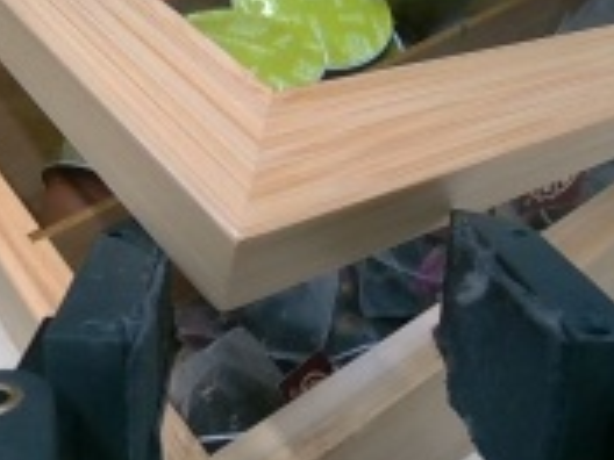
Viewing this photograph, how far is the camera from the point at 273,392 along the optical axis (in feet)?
0.597

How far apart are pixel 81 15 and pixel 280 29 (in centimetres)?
11.2

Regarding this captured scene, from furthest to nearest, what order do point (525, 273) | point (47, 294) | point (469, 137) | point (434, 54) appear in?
point (434, 54) → point (47, 294) → point (469, 137) → point (525, 273)

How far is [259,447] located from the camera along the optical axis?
0.137 meters

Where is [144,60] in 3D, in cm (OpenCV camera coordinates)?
(-2.3, -2.4, 10.4)

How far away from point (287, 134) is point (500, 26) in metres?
0.162

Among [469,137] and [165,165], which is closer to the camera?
[165,165]

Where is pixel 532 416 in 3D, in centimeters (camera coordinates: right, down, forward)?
(2.2, 1.9, 7.8)

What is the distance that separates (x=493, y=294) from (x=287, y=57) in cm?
13.5

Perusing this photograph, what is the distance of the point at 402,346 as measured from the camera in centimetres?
15.2

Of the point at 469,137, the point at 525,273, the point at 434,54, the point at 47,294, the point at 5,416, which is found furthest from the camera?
the point at 434,54

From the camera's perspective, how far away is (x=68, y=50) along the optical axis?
0.101 metres

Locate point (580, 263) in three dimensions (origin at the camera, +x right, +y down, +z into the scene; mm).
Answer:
(60, 7, 172)

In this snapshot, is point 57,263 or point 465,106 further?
point 57,263

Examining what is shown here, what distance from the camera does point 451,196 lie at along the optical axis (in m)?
0.106

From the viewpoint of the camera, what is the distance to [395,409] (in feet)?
0.484

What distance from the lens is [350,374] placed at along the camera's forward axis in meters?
0.148

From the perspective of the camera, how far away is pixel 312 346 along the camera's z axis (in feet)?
0.627

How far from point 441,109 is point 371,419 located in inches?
2.36

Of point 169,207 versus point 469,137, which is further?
point 469,137

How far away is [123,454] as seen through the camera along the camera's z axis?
73 mm

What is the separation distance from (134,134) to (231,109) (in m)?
0.015
